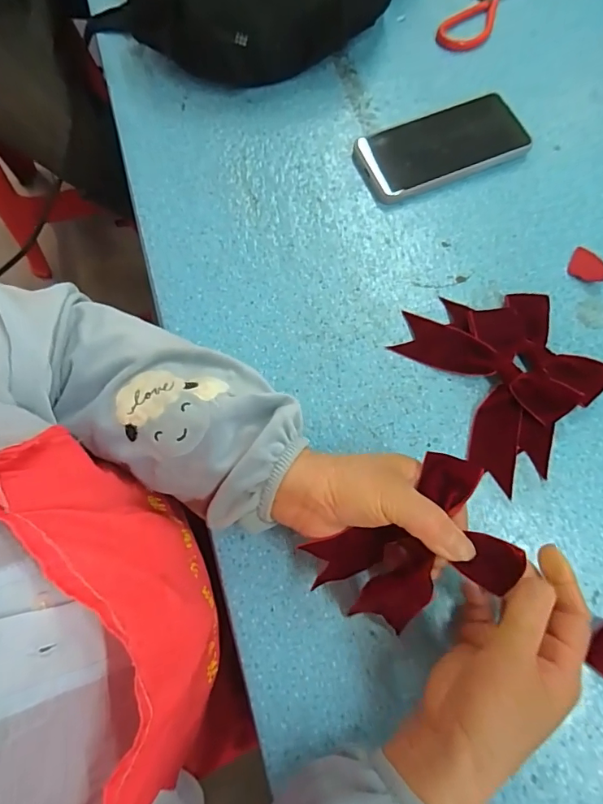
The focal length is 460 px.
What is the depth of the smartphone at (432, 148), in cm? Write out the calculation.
Edges: (364, 179), (518, 120)
Real size parallel to the image plane ~ 16.5 cm
Size in the image = sqrt((518 - 364)**2 + (179 - 120)**2) = 165 px
Distance = focal length * real size / size in the image = 460 * 16.5 / 165 = 46.0 cm
